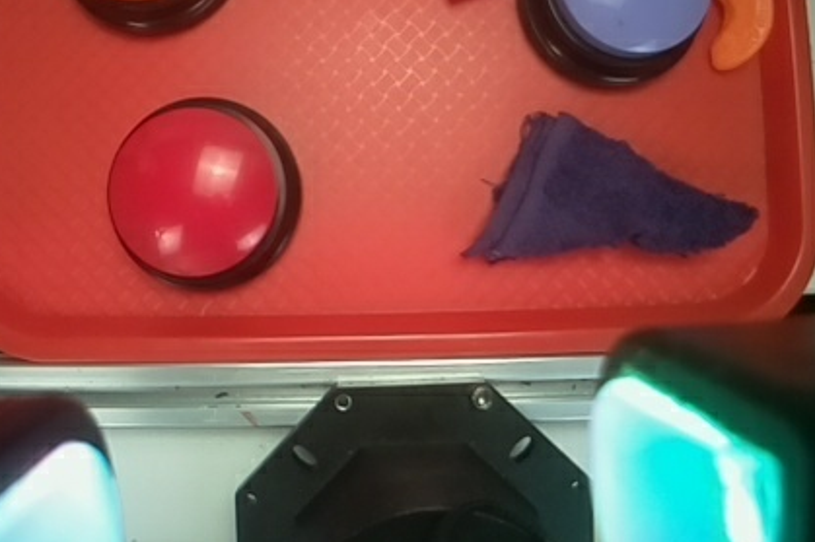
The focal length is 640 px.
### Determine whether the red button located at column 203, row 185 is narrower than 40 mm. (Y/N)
N

